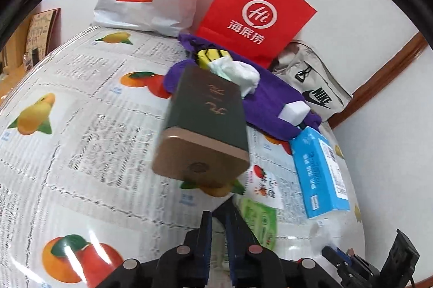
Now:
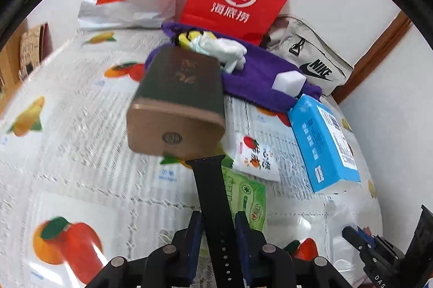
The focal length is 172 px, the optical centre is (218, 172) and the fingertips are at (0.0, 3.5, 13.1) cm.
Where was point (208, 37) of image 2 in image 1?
[229, 60]
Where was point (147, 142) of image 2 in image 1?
[174, 168]
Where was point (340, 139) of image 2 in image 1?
[336, 172]
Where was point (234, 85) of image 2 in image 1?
[248, 113]
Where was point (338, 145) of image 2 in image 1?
[334, 178]
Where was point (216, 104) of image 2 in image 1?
[244, 140]
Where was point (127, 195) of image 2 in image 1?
[149, 217]
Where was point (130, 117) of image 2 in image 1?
[163, 144]
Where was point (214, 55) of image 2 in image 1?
[235, 81]
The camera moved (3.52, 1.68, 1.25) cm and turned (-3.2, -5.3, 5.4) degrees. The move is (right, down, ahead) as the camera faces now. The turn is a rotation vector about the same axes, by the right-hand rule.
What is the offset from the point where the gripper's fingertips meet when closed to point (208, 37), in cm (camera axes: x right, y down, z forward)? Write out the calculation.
Match in image 1: (229, 60)
Lens distortion: too large to triangulate
Depth ≈ 20.0 cm
Right of the camera ≈ -1.4 cm
Down from the camera ≈ -20.5 cm
Offset = (right, down, depth) − fingertips = (-1.4, -20.5, 20.0) − (0.0, 3.5, 13.1) = (-1.4, -24.0, 6.9) cm
Between the fingers? no
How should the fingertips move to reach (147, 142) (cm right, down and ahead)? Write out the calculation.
Match in image 1: (174, 168)
Lens distortion: small
Corrected for the turn = (174, 168) rotated by (3.2, 5.3, -5.4) degrees = (190, 162)
Disparity in x = 190 − 147 = 43 px
Pixels from centre = 190 − 218 = -28 px
Depth = (focal length × move right − pixels from centre × move ahead) / disparity = (172 × 3.52 − (-28) × 1.25) / 43 = (605.44 − (-35)) / 43 = 640.44 / 43 = 14.9 cm
Right of the camera ≈ -6.5 cm
Down from the camera ≈ -2.8 cm
Offset = (right, down, depth) − fingertips = (-6.5, -2.8, 14.9) − (0.0, 3.5, 13.1) = (-6.5, -6.3, 1.8) cm
Between the fingers? no
